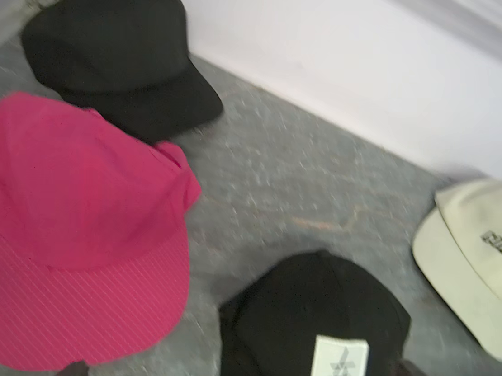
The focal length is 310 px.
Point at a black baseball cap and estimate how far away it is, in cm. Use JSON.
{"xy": [106, 48], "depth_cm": 34.0}
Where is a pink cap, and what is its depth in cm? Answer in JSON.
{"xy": [82, 199], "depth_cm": 26.3}
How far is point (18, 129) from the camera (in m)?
0.255
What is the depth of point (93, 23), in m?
0.332
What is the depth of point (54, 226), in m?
0.257
